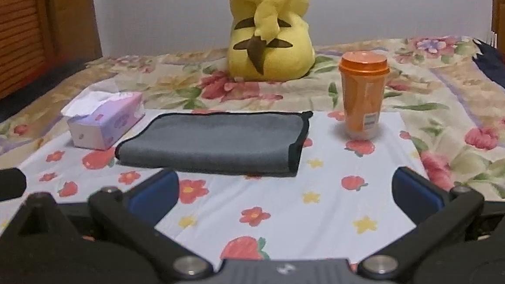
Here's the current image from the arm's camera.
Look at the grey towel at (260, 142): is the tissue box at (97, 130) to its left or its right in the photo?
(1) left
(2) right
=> (1)
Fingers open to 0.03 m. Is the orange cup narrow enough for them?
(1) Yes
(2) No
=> (2)
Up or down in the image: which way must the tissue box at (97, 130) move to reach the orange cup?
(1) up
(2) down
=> (1)
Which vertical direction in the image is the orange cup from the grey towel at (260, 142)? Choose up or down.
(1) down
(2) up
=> (2)
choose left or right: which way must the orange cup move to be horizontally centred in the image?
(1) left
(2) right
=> (1)
